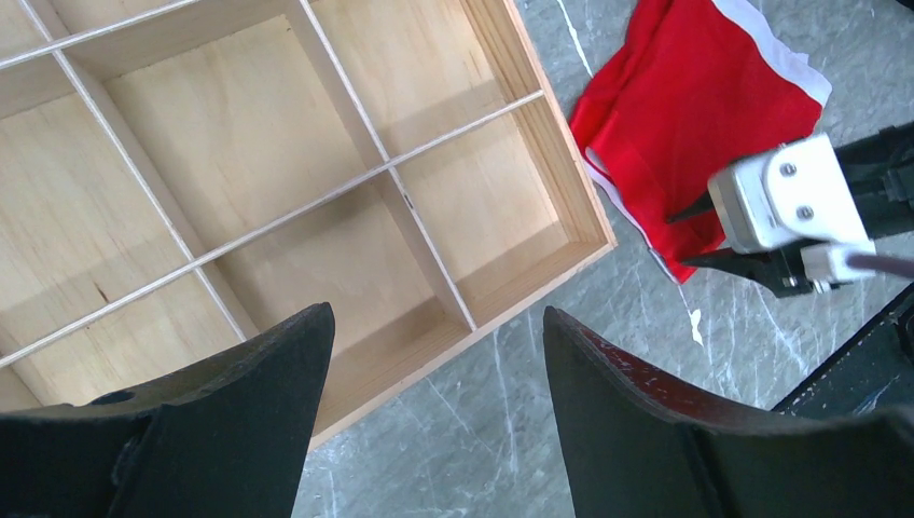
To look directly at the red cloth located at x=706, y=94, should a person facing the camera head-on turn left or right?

Left.

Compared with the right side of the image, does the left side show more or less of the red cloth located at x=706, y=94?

Less.

